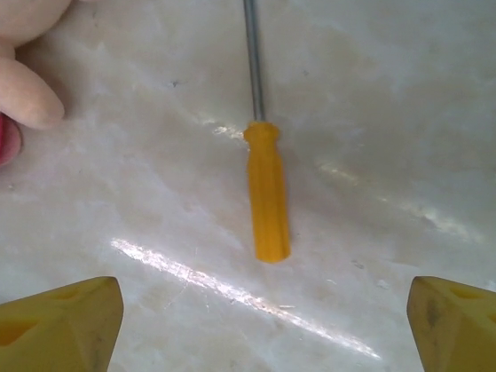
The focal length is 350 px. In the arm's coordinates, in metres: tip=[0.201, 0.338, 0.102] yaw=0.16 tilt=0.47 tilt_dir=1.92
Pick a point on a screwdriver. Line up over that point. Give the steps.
Screwdriver: pixel (268, 190)
Where the gripper would land: (279, 236)
Gap right in the image ≈ -0.006 m
Gap up in the image ≈ 0.022 m
Image right, in the arm's axes = (cos(yaw), sin(yaw)) = (cos(0.16), sin(0.16)) = (0.987, 0.159)
Image up, in the arm's axes = (-sin(yaw), cos(yaw)) = (-0.159, 0.987)
Move = gap right * image right + gap up * image up = -0.006 * (0.987, 0.159) + 0.022 * (-0.159, 0.987) = (-0.009, 0.021) m
Target = tip + move = (0.201, 0.338) + (-0.009, 0.021) = (0.192, 0.359) m
Length of the move = sqrt((-0.009)^2 + 0.021^2) = 0.023 m
Lined up to begin with (within 0.02 m)? 0.023 >= 0.02, so no
